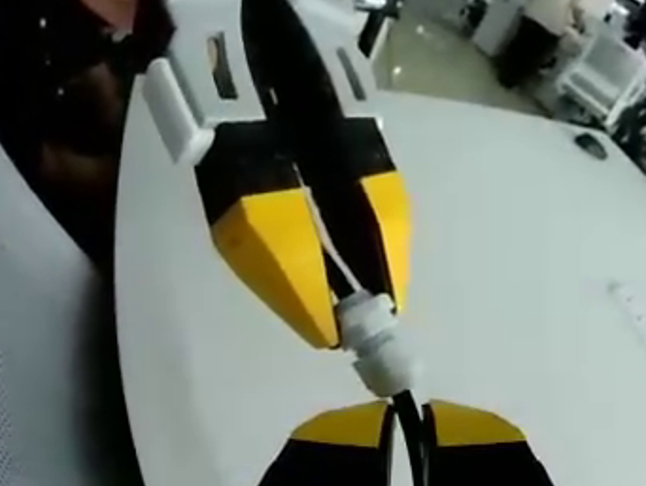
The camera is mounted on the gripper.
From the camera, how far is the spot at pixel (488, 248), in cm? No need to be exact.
about 44cm

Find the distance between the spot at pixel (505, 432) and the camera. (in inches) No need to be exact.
about 3in

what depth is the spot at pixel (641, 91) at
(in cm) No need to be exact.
about 194cm

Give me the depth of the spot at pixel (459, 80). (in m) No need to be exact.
about 2.79m

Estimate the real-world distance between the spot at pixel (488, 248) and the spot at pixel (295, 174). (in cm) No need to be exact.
about 38cm

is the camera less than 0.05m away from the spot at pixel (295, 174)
no

